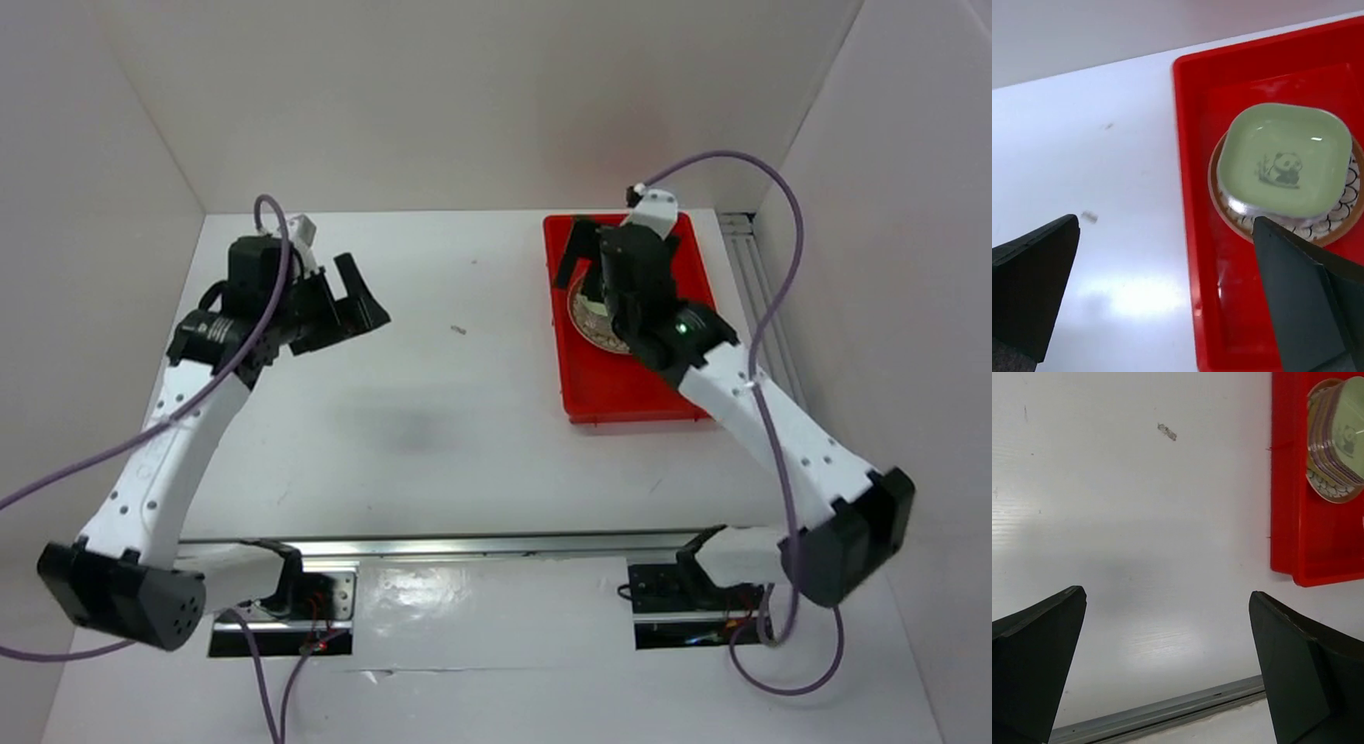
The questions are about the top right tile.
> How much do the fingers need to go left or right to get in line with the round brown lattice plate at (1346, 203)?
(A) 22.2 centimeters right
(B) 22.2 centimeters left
A
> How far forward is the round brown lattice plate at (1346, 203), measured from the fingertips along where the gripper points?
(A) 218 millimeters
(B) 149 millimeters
B
